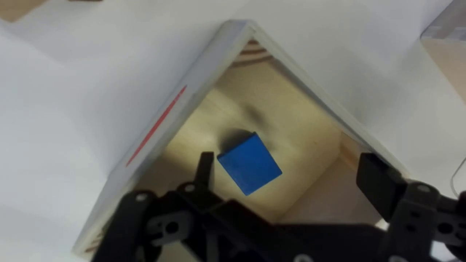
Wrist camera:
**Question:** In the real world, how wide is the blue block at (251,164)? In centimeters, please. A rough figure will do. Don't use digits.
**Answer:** three centimetres

